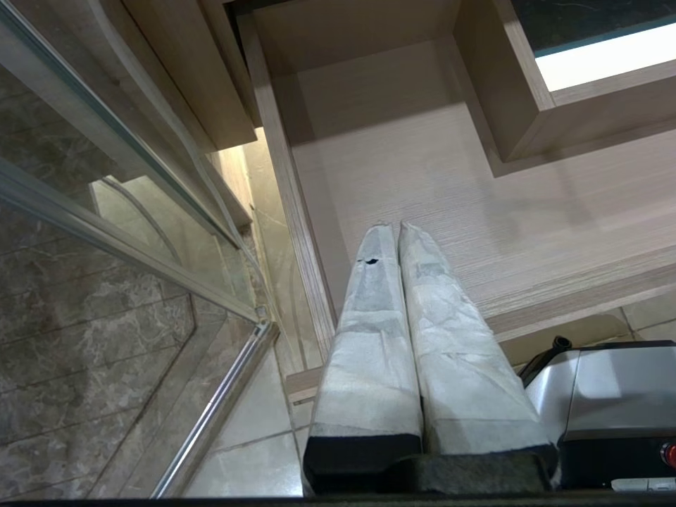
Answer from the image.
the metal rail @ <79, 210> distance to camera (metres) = 0.288
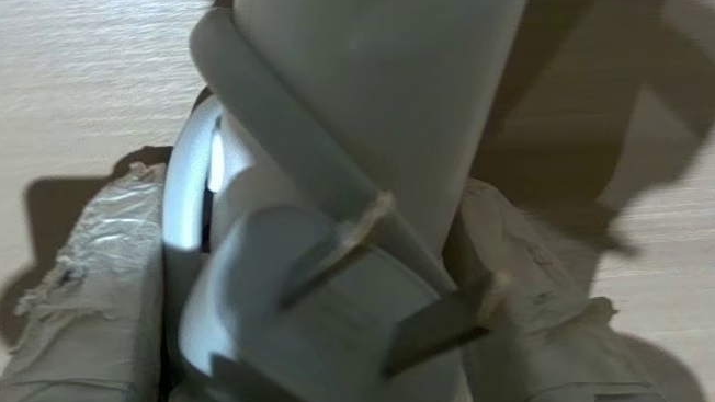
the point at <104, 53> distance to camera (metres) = 0.114
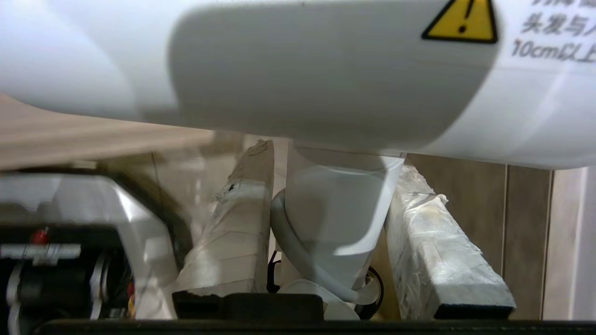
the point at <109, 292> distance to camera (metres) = 0.623
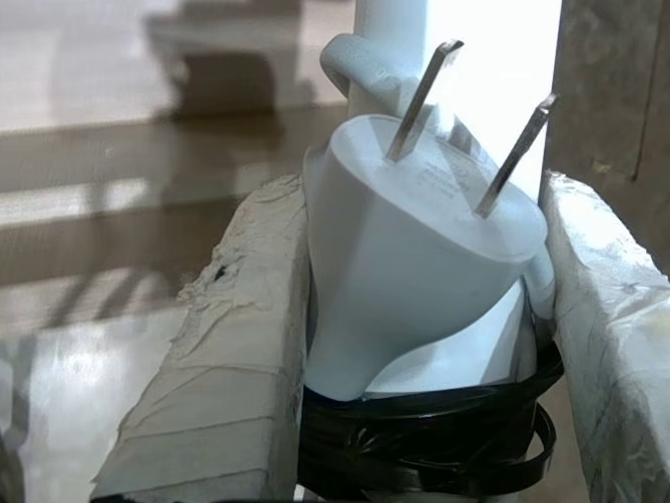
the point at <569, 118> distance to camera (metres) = 0.444
